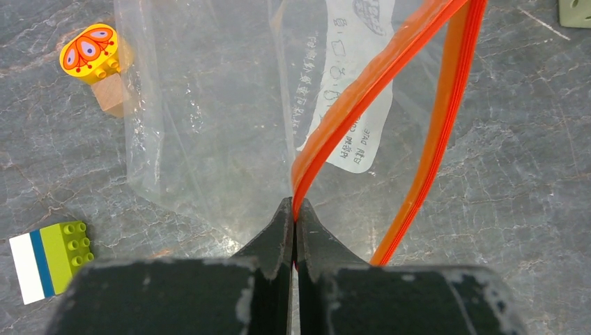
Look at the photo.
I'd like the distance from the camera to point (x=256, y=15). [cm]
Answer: Approx. 33.9 cm.
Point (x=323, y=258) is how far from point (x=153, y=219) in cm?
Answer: Approx. 28.9 cm.
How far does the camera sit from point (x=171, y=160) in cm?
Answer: Approx. 32.2 cm.
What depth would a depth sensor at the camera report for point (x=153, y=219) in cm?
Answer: Approx. 31.6 cm.
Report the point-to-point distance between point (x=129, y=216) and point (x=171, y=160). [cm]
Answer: Approx. 7.2 cm.
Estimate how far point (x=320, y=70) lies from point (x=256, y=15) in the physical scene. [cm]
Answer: Approx. 9.5 cm.
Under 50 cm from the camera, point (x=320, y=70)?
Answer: Yes.
